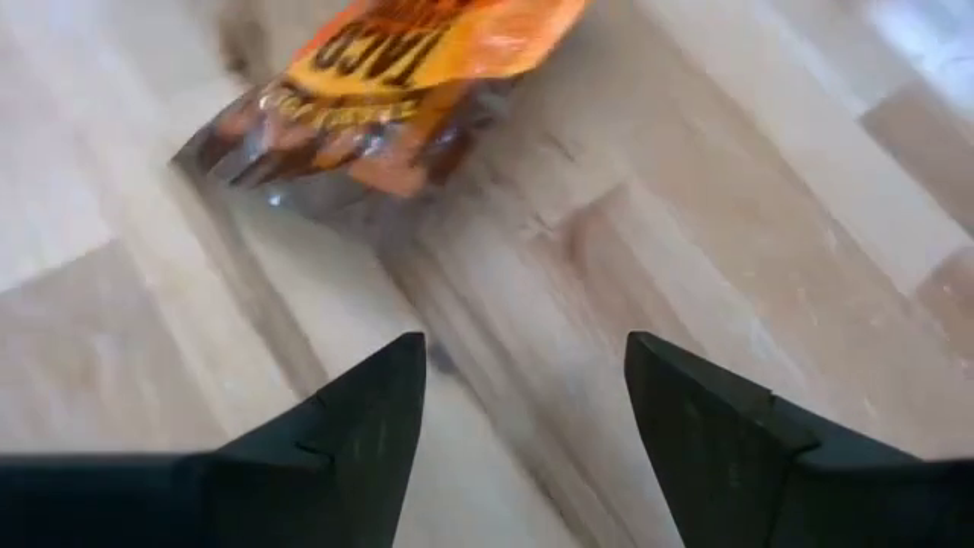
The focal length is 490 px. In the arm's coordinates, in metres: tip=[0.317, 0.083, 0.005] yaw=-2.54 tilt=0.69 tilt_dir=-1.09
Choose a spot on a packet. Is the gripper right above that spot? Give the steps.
Packet: at (376, 107)
Going straight down, the gripper lands at: (518, 367)
Gap right in the picture ≈ -0.038 m
Gap up in the picture ≈ 0.059 m
Picture right, in the arm's axes = (cos(yaw), sin(yaw)) = (cos(-2.54), sin(-2.54)) = (-0.824, -0.566)
Picture up, in the arm's axes = (-sin(yaw), cos(yaw)) = (0.566, -0.824)
Move = gap right * picture right + gap up * picture up = -0.038 * (-0.824, -0.566) + 0.059 * (0.566, -0.824) = (0.065, -0.027) m
Target = tip + move = (0.317, 0.083) + (0.065, -0.027) = (0.382, 0.056) m
Distance to move = sqrt(0.065^2 + (-0.027)^2) = 0.070 m
Lined up (within 0.02 m)? 0.070 >= 0.02, so no
